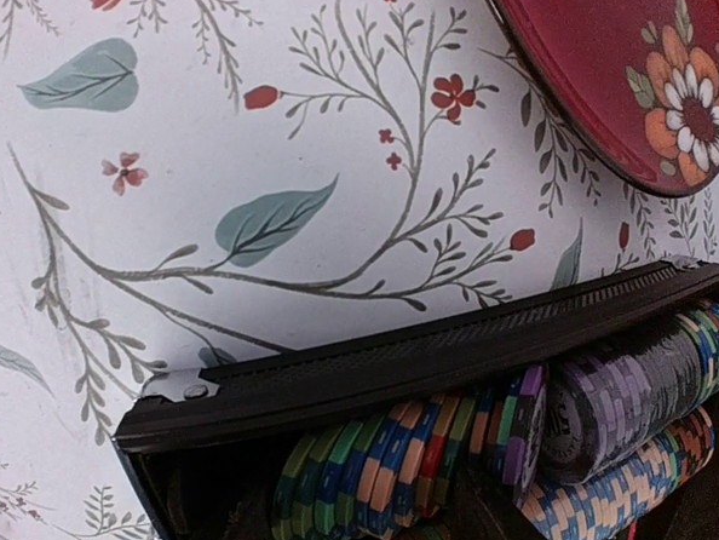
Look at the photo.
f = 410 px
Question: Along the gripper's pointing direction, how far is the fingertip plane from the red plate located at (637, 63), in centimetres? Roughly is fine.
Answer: That'd be 7 centimetres.

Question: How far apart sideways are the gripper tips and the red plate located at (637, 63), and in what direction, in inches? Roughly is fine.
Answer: Looks like 4 inches to the right.

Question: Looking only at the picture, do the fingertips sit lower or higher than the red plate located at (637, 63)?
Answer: The fingertips are lower in the picture.

